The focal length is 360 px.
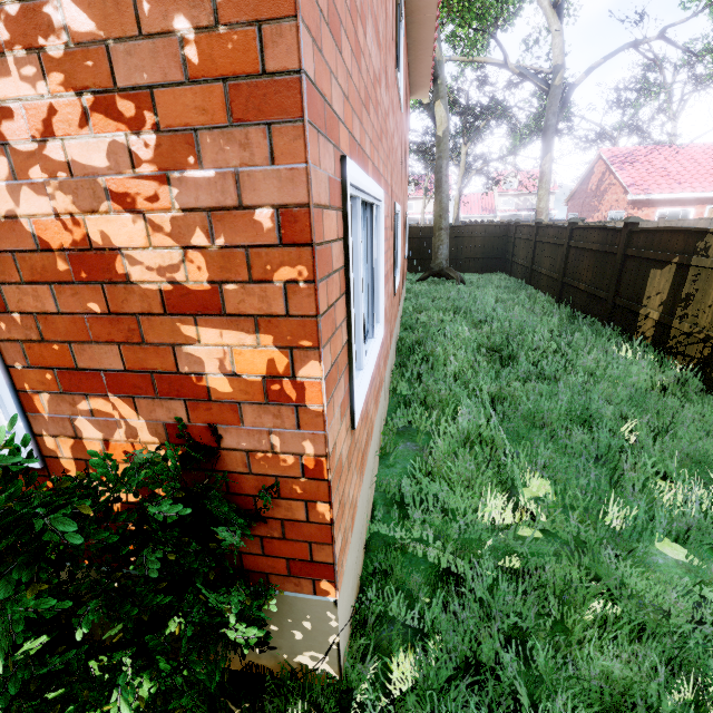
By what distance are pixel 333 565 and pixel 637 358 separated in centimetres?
693

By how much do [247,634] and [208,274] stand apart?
57.9 inches

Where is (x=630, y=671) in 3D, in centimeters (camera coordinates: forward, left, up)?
(200, -154, -177)

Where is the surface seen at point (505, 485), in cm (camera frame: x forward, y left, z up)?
(337, -140, -122)

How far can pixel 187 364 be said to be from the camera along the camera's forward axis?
149 centimetres

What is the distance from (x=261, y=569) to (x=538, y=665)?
1.69 metres

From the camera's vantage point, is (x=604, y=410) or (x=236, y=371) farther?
(x=604, y=410)

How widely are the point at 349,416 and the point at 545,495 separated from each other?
8.77 feet

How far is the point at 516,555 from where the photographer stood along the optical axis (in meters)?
2.92

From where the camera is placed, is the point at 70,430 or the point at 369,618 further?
the point at 369,618

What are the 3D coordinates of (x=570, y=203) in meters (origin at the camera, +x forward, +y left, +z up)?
(30.27, -18.21, 13.00)

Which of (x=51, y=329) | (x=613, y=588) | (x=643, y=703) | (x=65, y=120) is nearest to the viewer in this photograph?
(x=65, y=120)

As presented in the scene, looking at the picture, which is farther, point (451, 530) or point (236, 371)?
point (451, 530)

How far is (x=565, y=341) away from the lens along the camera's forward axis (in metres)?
7.17

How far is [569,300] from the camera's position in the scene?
10203 millimetres

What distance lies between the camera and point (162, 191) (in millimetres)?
1252

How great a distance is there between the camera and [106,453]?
136 cm

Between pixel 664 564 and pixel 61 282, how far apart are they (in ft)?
14.2

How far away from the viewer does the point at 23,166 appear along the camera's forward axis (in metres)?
1.30

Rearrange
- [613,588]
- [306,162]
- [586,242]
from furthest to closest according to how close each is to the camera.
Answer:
[586,242] → [613,588] → [306,162]

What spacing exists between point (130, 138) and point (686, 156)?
109 feet

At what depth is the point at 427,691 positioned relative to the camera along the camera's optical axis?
1.89m

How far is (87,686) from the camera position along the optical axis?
1.40m
